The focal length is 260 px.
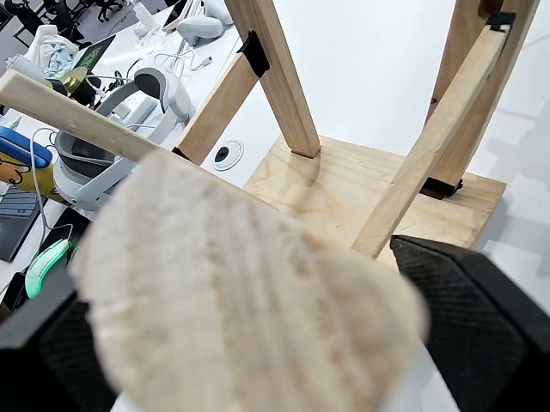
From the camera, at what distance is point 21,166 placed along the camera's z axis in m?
0.504

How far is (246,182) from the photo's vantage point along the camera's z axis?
0.365 metres

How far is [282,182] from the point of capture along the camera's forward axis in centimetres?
31.4

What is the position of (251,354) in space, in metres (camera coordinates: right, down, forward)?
(-0.008, 0.033, 0.067)

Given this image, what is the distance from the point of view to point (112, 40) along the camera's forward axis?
1.060 m

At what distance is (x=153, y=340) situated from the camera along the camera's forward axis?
0.217 feet

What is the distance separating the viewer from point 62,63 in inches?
47.17

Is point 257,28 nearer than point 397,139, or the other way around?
point 257,28

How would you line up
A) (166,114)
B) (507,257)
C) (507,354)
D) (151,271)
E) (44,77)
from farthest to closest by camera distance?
1. (44,77)
2. (166,114)
3. (507,257)
4. (151,271)
5. (507,354)

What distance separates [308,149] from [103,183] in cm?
36.8

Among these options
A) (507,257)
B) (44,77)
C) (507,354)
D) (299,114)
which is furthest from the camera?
(44,77)

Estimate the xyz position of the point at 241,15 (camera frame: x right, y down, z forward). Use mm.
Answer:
(-30, -161, 199)

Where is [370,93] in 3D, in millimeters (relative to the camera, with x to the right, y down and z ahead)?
(113, -166, 328)

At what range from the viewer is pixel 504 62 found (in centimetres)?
13.1

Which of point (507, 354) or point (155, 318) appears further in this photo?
point (155, 318)

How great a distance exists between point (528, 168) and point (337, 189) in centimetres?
16.0

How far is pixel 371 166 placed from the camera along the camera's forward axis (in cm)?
27.2

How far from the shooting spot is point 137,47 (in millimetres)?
858

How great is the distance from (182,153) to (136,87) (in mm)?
479

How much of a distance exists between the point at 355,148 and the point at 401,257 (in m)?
0.232

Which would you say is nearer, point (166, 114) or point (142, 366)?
point (142, 366)

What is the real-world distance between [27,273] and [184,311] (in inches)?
24.06

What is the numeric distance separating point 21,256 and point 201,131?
727 mm
